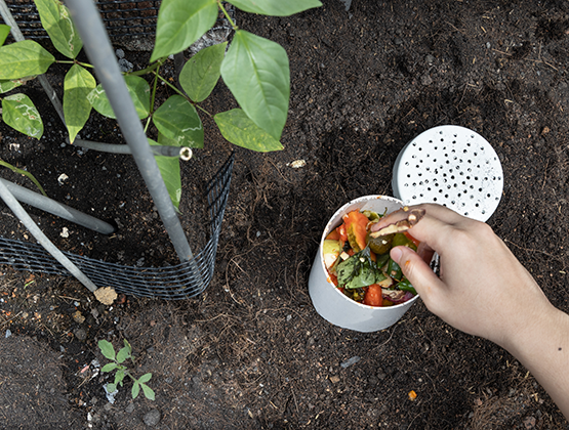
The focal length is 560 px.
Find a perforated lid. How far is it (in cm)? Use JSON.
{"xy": [450, 172], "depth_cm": 65.4}
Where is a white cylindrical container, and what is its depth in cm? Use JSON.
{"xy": [335, 297], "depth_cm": 54.4}
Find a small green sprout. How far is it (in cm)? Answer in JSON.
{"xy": [123, 369], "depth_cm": 58.0}
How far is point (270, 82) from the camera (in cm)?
37.2
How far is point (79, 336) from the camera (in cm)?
59.8
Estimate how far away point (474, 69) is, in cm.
69.1
